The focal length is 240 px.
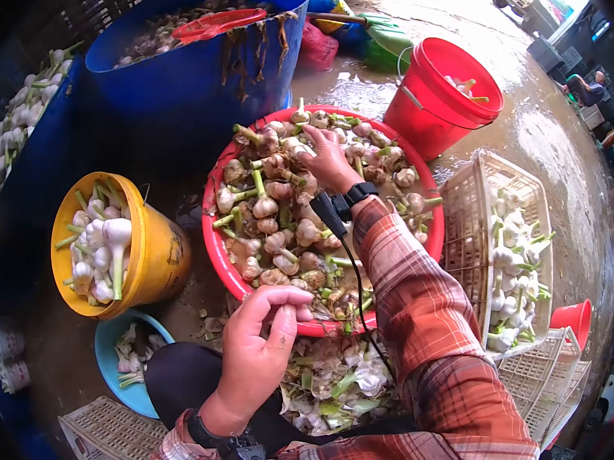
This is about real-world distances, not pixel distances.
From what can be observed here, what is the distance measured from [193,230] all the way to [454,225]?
2.639 feet

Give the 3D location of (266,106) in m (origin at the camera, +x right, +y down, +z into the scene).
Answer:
(-0.111, -0.337, 0.581)

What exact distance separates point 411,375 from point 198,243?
679 millimetres

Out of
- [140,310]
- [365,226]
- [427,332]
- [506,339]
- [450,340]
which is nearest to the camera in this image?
[450,340]

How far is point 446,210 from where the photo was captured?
0.65m

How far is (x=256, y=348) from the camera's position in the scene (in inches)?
7.38

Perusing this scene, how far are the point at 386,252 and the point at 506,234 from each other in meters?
0.42

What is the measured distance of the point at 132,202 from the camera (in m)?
0.35

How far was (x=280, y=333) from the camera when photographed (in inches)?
7.69

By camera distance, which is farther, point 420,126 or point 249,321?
point 420,126

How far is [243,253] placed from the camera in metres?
0.53

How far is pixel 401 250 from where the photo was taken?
268 mm

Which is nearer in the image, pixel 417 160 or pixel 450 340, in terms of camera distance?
pixel 450 340

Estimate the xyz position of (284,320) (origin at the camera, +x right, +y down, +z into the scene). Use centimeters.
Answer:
(-2.1, 8.3, 20.8)

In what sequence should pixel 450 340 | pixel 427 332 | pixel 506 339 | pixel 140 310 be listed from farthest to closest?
pixel 140 310 → pixel 506 339 → pixel 427 332 → pixel 450 340

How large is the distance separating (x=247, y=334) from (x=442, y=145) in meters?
0.82

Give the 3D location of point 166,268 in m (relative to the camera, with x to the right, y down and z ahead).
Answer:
(-0.322, 0.087, 0.472)

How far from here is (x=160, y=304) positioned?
1.987ft

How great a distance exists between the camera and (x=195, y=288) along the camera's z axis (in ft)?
2.12

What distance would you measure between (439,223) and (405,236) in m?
0.36

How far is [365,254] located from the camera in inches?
12.44

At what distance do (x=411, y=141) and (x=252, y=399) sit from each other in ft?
2.74

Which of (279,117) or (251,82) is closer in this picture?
(251,82)
